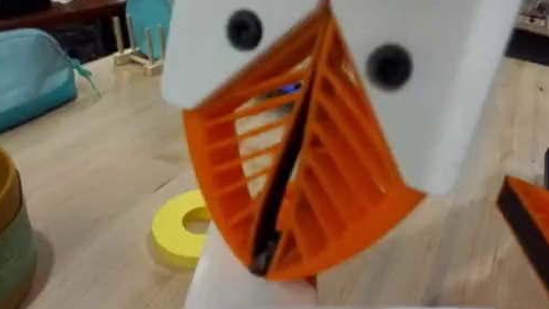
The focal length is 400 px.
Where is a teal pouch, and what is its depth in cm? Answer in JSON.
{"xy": [23, 66], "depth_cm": 49.6}
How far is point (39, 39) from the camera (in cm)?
51.4
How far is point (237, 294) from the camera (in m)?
0.128
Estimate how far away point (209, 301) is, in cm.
11.4
